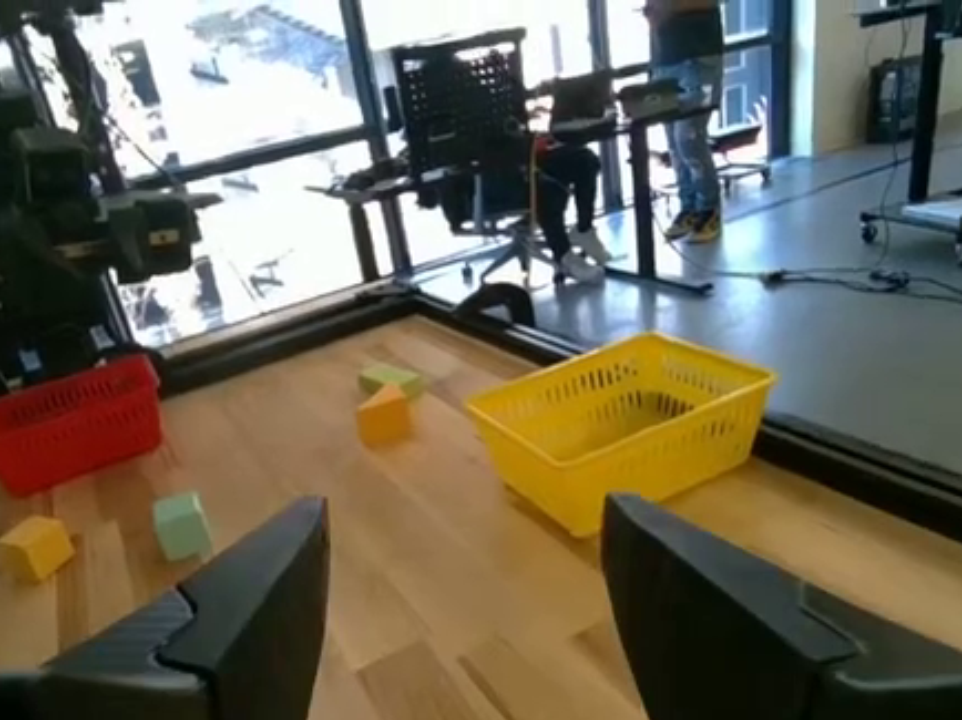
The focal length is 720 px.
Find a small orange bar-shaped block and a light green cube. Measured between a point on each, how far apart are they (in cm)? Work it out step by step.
Small orange bar-shaped block: pixel (34, 543), depth ≈ 47.0 cm
Light green cube: pixel (182, 530), depth ≈ 45.7 cm
Difference in the image plane ≈ 10.3 cm
Depth difference = 47.0 - 45.7 = 1.3 cm
Distance = √(difference in the image plane² + depth difference²) = √(10.3² + 1.3²) = 10.4 cm
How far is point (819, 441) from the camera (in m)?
0.416
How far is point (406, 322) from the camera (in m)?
0.817
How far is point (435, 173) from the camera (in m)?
2.576
